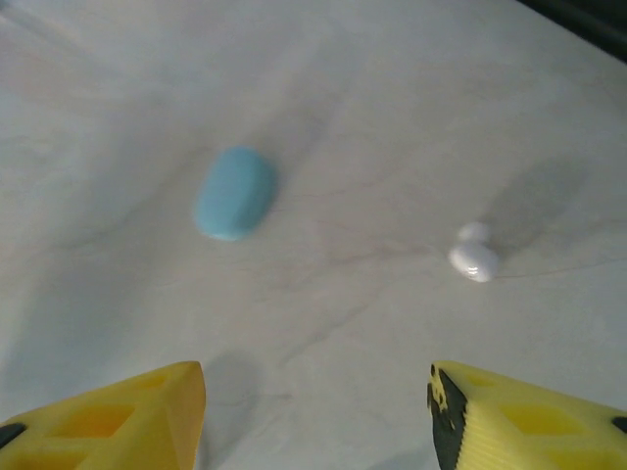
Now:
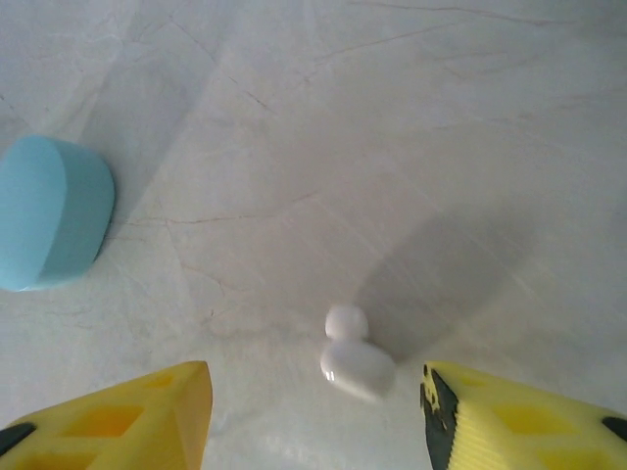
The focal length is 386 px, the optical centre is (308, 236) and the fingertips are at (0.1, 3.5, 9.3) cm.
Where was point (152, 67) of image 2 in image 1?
[300, 110]
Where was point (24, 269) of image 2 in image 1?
[220, 222]
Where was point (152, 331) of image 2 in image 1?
[293, 265]
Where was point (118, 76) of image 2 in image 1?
[278, 118]
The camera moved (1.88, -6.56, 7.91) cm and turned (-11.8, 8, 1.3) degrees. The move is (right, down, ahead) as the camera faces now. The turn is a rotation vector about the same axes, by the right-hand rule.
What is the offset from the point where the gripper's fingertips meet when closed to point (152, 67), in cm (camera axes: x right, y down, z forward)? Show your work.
In image 1: (300, 110)
Lens distortion: small
Without the rotation = (300, 110) rotated by (11.8, -8, -1.3) degrees = (238, 12)
Parallax in x = 238 - 152 = 86 px
Pixels from centre = 238 - 308 = -70 px
Depth = (focal length * move right - pixels from centre * move ahead) / parallax = (386 * 1.88 - (-70) * 7.91) / 86 = (725.68 - (-553.7)) / 86 = 1279.38 / 86 = 14.9 cm
Right of the camera = (x - centre x) * depth / focal length = (152 - 308) * 14.9 / 386 = -6.0 cm
Down from the camera = (y - centre y) * depth / focal length = (67 - 236) * 14.9 / 386 = -6.5 cm
Offset = (right, down, depth) - fingertips = (-6.0, -6.5, 14.9) - (0.1, 3.5, 9.3) = (-6.1, -10.0, 5.6) cm
Between the fingers? no
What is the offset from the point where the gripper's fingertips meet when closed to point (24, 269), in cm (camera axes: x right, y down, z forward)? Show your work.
In image 1: (220, 222)
Lens distortion: small
Without the rotation = (220, 222) rotated by (11.8, -8, -1.3) degrees = (156, 141)
Parallax in x = 156 - 24 = 132 px
Pixels from centre = 156 - 308 = -152 px
Depth = (focal length * move right - pixels from centre * move ahead) / parallax = (386 * 1.88 - (-152) * 7.91) / 132 = (725.68 - (-1202.32)) / 132 = 1928 / 132 = 14.6 cm
Right of the camera: about -10.9 cm
Down from the camera: about 1.3 cm
Offset = (right, down, depth) - fingertips = (-10.9, 1.3, 14.6) - (0.1, 3.5, 9.3) = (-11.0, -2.2, 5.3) cm
Between the fingers? no
